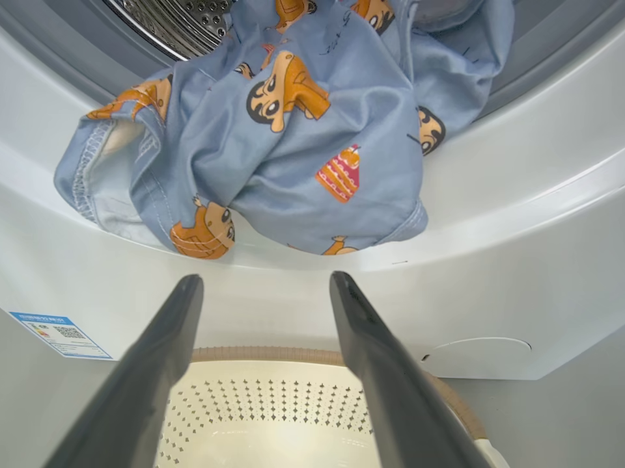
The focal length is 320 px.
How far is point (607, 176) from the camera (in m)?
0.164
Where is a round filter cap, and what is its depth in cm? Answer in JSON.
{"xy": [478, 357], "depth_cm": 32.9}
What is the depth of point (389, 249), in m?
0.216
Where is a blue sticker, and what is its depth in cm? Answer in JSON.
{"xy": [60, 334], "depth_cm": 34.8}
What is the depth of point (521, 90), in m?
0.142
